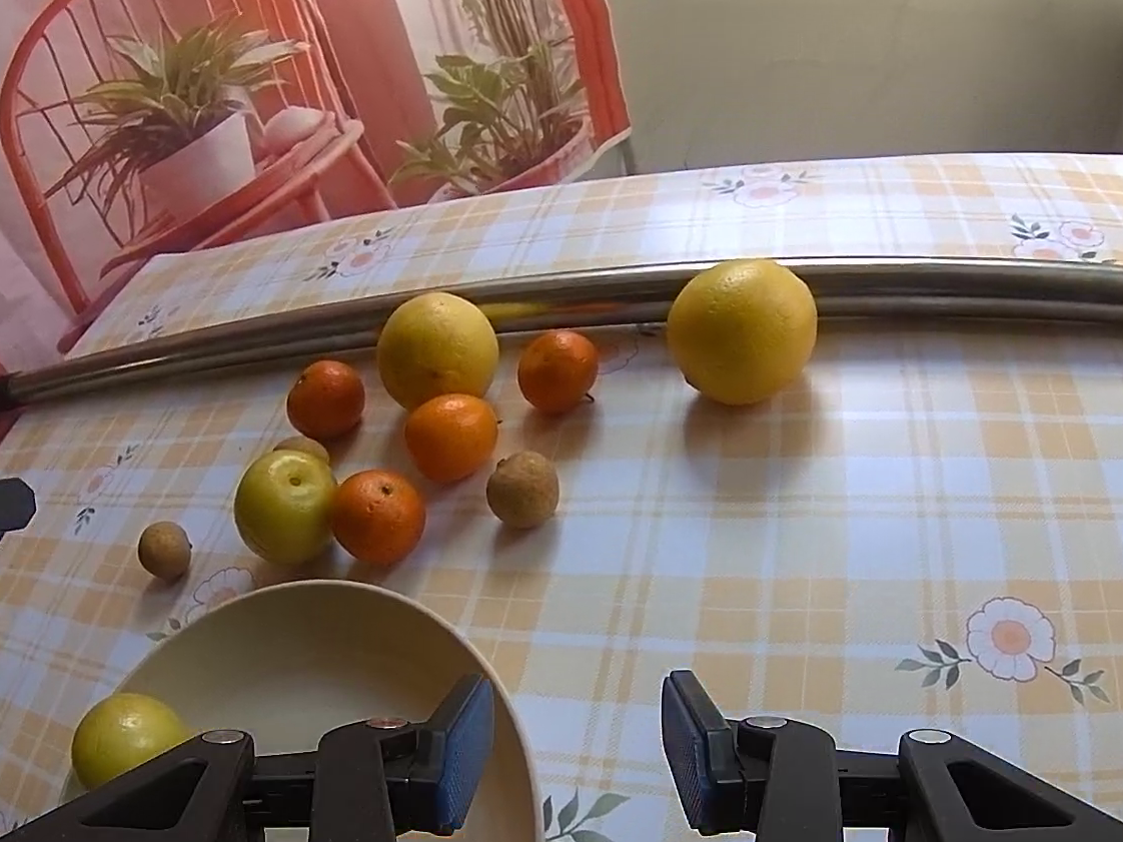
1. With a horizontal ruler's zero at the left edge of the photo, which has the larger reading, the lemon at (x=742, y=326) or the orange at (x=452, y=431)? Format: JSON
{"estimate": "the lemon"}
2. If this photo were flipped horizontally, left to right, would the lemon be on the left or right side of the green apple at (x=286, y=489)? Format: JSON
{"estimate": "left"}
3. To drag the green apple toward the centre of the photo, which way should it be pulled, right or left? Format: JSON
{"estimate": "right"}
